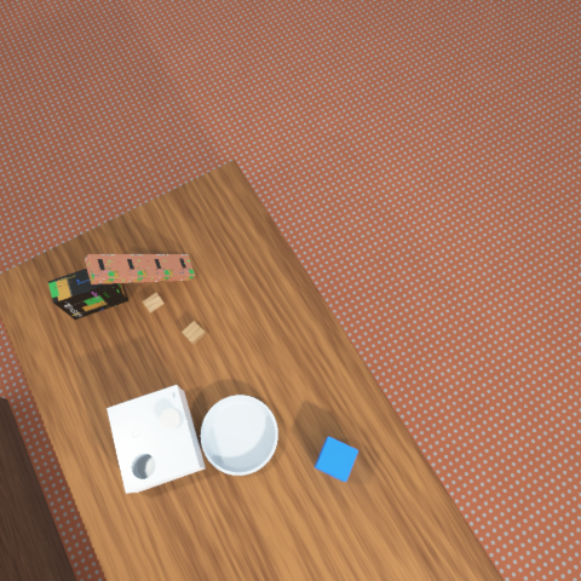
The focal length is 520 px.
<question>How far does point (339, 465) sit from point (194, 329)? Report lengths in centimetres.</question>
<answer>33 cm</answer>
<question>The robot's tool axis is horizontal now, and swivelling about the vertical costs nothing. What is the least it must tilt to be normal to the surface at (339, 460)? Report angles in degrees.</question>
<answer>90°</answer>
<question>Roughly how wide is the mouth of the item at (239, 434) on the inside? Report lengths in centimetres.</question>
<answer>12 cm</answer>
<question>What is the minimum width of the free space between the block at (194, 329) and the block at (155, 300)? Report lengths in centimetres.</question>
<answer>7 cm</answer>
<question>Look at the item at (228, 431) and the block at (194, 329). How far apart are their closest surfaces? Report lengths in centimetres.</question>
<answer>11 cm</answer>
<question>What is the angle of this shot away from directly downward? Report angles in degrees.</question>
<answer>20°</answer>
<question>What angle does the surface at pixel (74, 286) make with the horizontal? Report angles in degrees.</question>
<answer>0°</answer>
